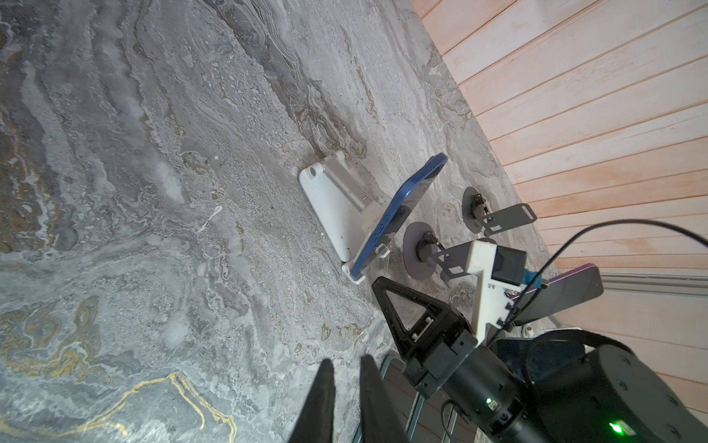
Query: Distance of the white stand @ [333, 199] from the lens, in cm? Digits only.
Result: 28.6
Query: How far do the fingertips need to slide left or right to match up with the white stand @ [333, 199], in cm?
Result: left 1.2
